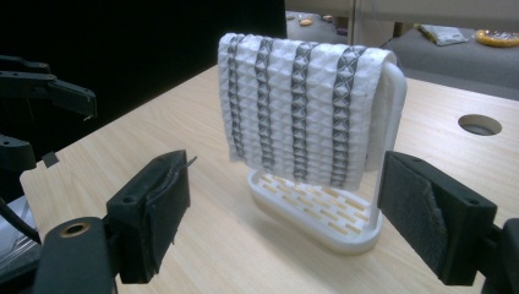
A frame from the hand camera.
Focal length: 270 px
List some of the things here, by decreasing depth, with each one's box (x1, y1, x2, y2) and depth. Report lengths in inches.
- yellow round object: [475, 29, 519, 48]; 64.5 in
- white plastic towel rack: [248, 62, 406, 254]; 11.2 in
- striped white towel: [218, 33, 395, 190]; 8.2 in

